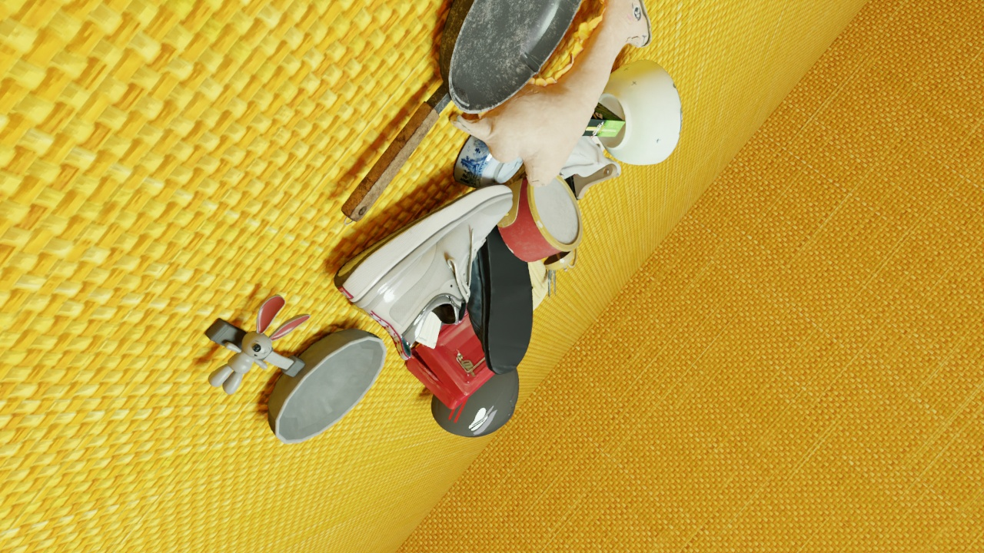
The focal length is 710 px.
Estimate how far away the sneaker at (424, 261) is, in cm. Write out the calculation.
Opposite edges: (374, 320), (511, 191)
Physical size across the view ≈ 22.1 cm
Apparent size = √((511 - 374)² + (320 - 191)²) = 188 px
Distance = focal length · physical size / apparent size = 710 · 22.1 / 188 = 83.5 cm
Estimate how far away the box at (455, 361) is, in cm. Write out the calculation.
Opposite edges: (407, 368), (470, 319)
Physical size across the view ≈ 14.0 cm
Apparent size = √((470 - 407)² + (368 - 319)²) = 80 px
Distance = focal length · physical size / apparent size = 710 · 14.0 / 80 = 124.2 cm
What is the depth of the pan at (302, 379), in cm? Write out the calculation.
Opposite edges: (207, 336), (385, 350)
Physical size across the view ≈ 20.9 cm
Apparent size = √((385 - 207)² + (350 - 336)²) = 179 px
Distance = focal length · physical size / apparent size = 710 · 20.9 / 179 = 82.9 cm
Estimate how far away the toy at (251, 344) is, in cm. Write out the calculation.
Opposite edges: (216, 319), (308, 318)
Physical size across the view ≈ 8.9 cm
Apparent size = √((308 - 216)² + (319 - 318)²) = 92 px
Distance = focal length · physical size / apparent size = 710 · 8.9 / 92 = 68.7 cm
